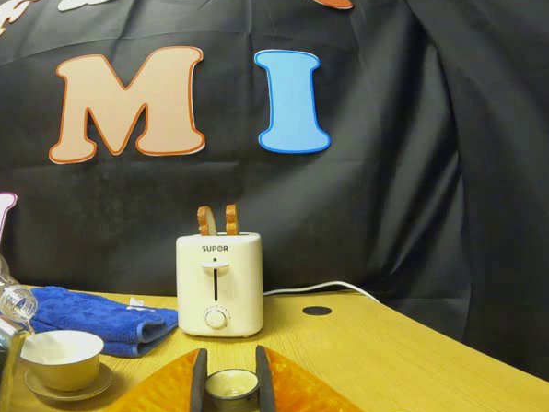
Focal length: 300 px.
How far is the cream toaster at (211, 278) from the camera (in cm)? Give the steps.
True size ≈ 12.7 cm
Edge pixels: (176, 278), (262, 278)
Size in the image = 262 − 176 = 86 px
Distance = focal length × true size ÷ size in the image = 300 × 12.7 ÷ 86 = 44.3 cm
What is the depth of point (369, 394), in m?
0.219
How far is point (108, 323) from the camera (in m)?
0.365
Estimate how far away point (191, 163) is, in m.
0.653
